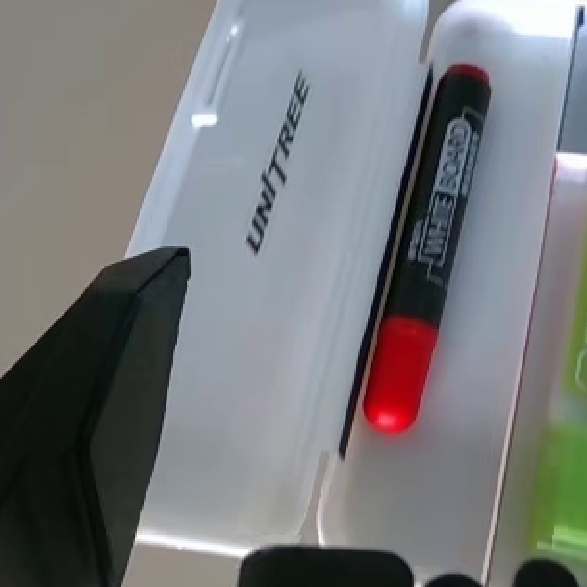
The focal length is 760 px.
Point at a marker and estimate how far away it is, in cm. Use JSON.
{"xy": [460, 99], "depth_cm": 25.6}
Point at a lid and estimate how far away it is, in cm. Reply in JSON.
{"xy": [285, 151], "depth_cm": 21.4}
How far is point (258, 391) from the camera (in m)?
0.203
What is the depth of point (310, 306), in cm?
22.6
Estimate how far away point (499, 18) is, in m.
0.274
